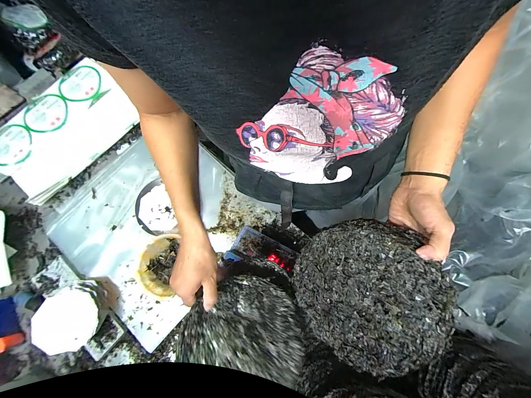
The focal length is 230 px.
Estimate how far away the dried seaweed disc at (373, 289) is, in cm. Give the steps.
Edge pixels: (295, 296), (456, 296)
Actual size ≈ 23.1 cm
Size in pixels = 456 − 295 = 161 px
Distance from the camera = focal length × actual size / size in pixels = 230 × 23.1 / 161 = 33.0 cm
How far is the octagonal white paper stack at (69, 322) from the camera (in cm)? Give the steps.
Edge pixels: (73, 282), (73, 352)
Actual size ≈ 19.1 cm
Size in pixels = 352 − 282 = 70 px
Distance from the camera = focal length × actual size / size in pixels = 230 × 19.1 / 70 = 62.8 cm
